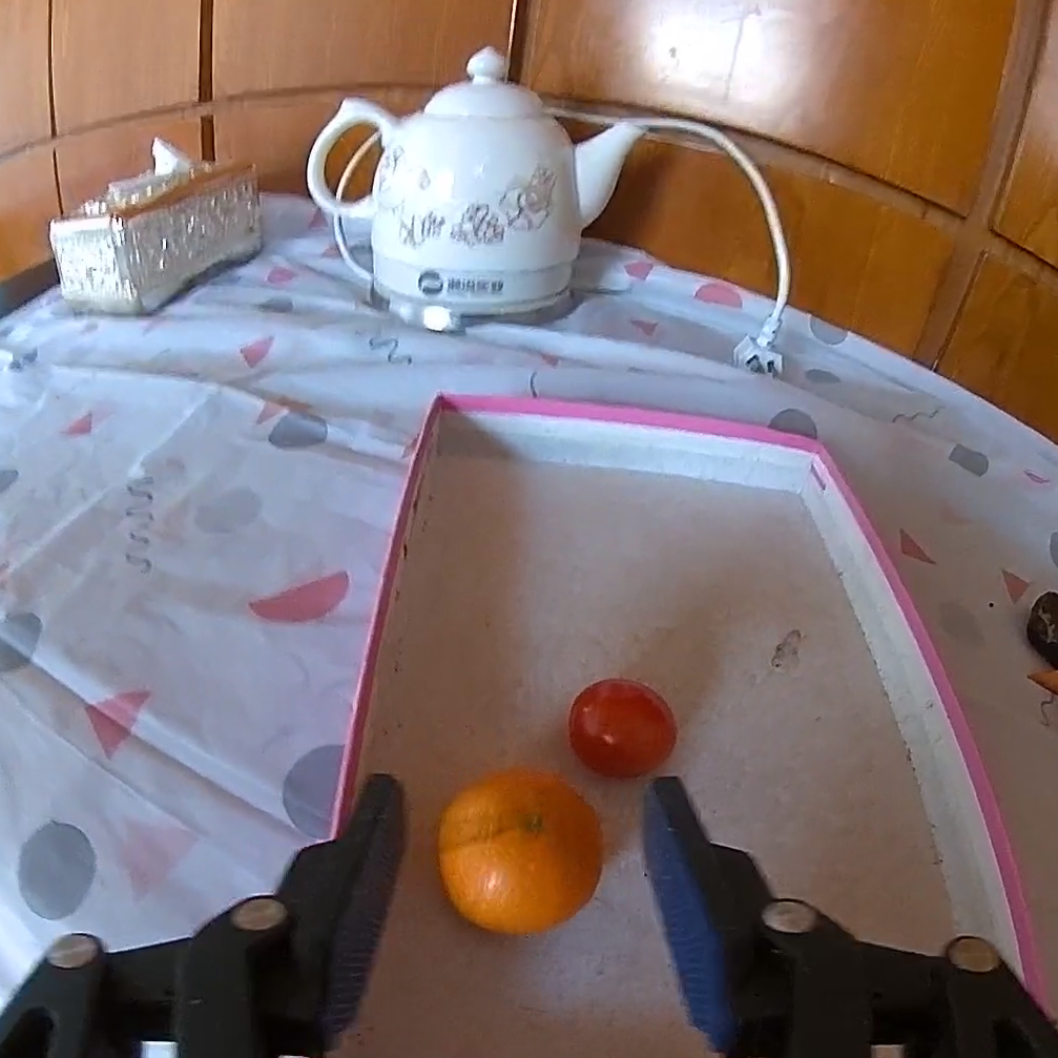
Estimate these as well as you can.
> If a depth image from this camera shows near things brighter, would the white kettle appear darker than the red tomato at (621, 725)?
yes
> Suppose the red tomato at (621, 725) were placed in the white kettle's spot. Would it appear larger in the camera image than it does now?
no
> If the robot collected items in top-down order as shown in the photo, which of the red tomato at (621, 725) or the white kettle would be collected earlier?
the white kettle
